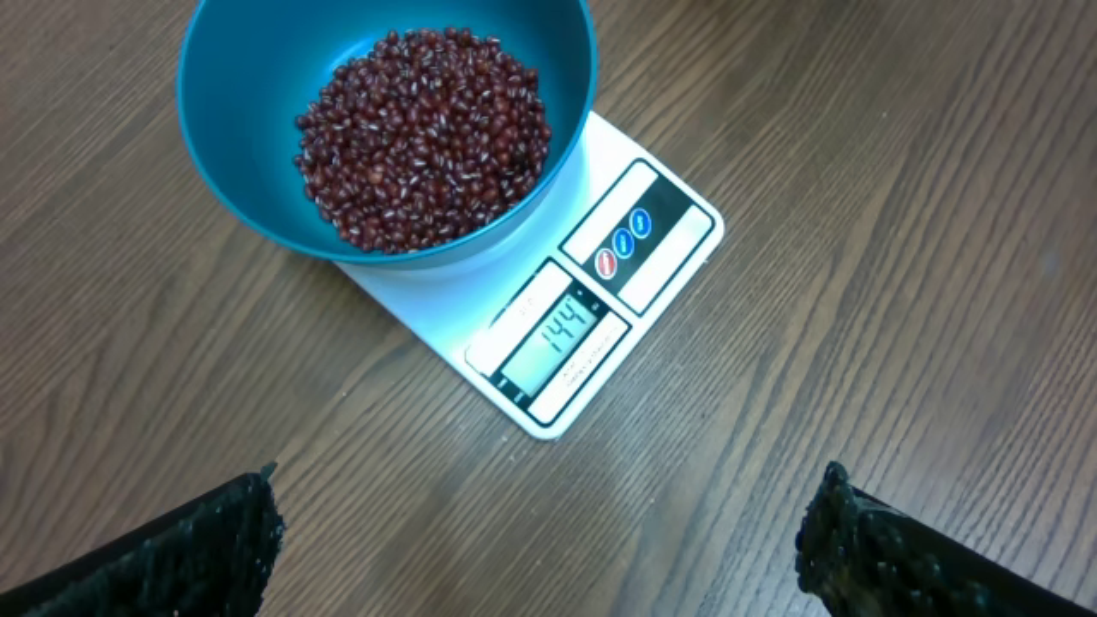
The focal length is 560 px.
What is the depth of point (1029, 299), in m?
0.30
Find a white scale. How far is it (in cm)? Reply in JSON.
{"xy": [535, 314], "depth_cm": 28.0}
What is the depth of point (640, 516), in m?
0.28
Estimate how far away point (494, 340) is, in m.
0.28
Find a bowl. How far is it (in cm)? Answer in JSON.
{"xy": [264, 48], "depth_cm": 25.6}
